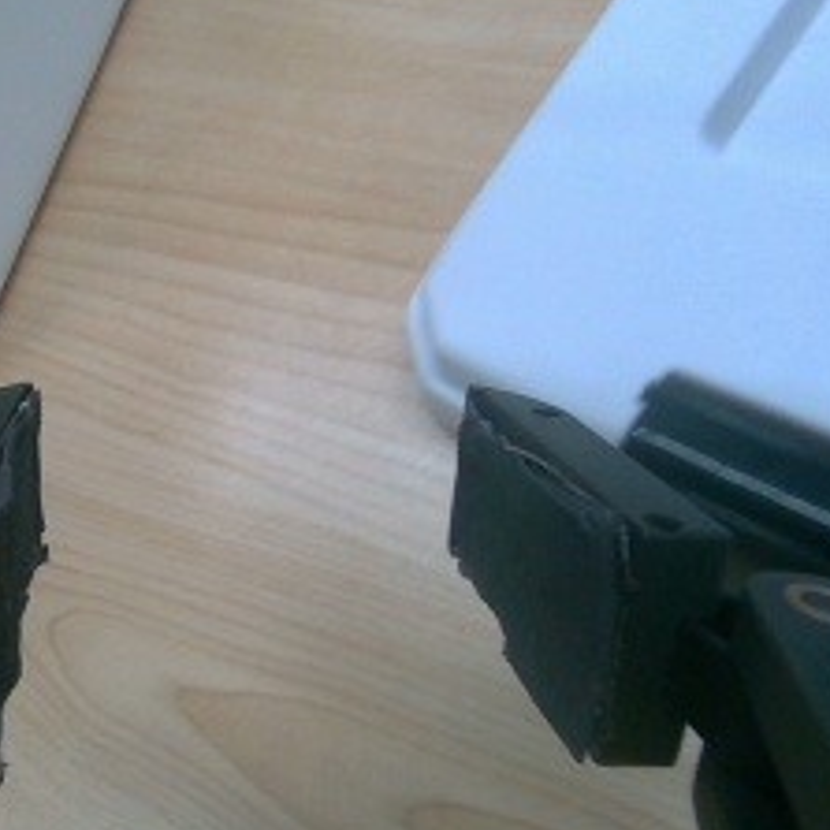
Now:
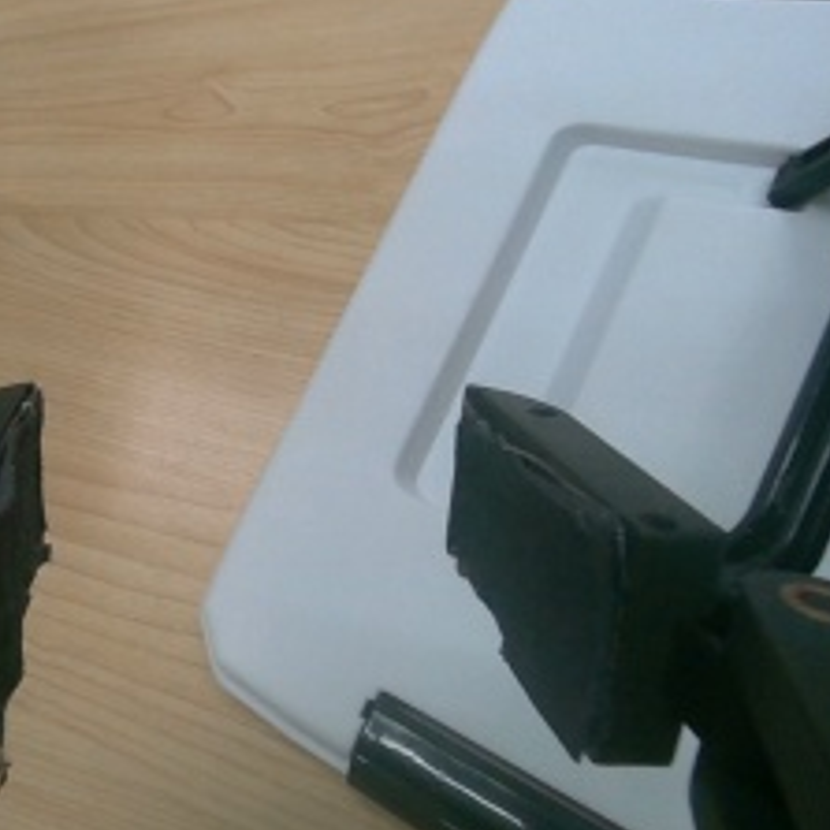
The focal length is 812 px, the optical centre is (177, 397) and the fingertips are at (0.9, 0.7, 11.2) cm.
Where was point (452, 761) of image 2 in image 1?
[763, 442]
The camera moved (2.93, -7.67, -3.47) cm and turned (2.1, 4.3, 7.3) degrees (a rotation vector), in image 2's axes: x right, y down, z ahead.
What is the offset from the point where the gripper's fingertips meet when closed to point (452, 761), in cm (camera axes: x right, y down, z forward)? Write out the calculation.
In image 1: (763, 442)
Lens distortion: small
With the camera's turn undone = (763, 442) rotated by (-2.1, -4.3, -7.3) degrees = (678, 401)
Shift in y = 401 - 761 = -360 px
Pixels from centre = 401 - 397 = 4 px
Depth = (focal length * move down - pixels from centre * move ahead) / shift = (812 * (-7.67) - 4 * (-3.47)) / (-360) = (-6228.04 - (-13.88)) / (-360) = -6214.16 / (-360) = 17.3 cm
Right of the camera = (x - centre x) * depth / focal length = (452 - 177) * 17.3 / 812 = 5.9 cm
Down from the camera = (y - centre y) * depth / focal length = (761 - 397) * 17.3 / 812 = 7.8 cm
From the fingertips = (right, down, depth) - fingertips = (5.9, 7.8, 17.3) - (0.9, 0.7, 11.2) = (5.0, 7.1, 6.1) cm
Between the fingers? no
